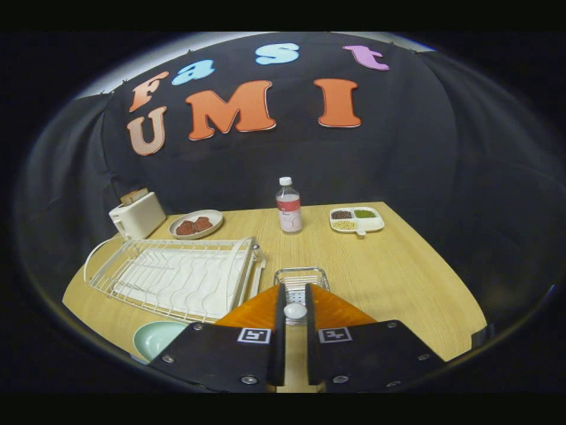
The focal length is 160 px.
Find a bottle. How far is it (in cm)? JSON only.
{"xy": [288, 206], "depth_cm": 45.1}
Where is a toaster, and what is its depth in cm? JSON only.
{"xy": [136, 215], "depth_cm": 45.9}
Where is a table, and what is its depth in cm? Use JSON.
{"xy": [408, 277], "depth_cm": 27.9}
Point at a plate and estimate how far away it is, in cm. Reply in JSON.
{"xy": [157, 337], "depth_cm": 17.7}
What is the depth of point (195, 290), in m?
0.32
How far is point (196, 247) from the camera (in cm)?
45.5
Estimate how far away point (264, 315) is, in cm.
9.4
